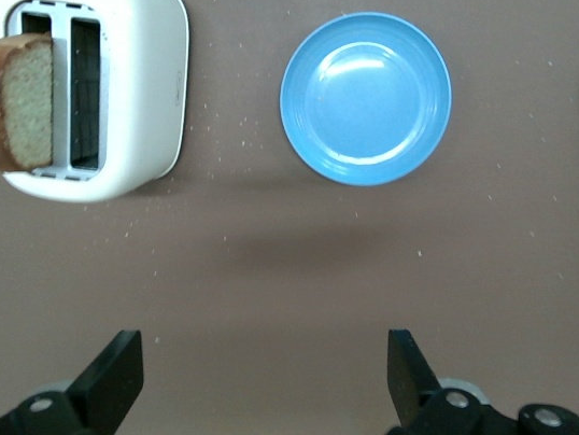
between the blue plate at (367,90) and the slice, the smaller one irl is the slice.
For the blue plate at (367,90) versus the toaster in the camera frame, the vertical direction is down.
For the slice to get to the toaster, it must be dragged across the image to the right.
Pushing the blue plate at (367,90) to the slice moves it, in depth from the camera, closer
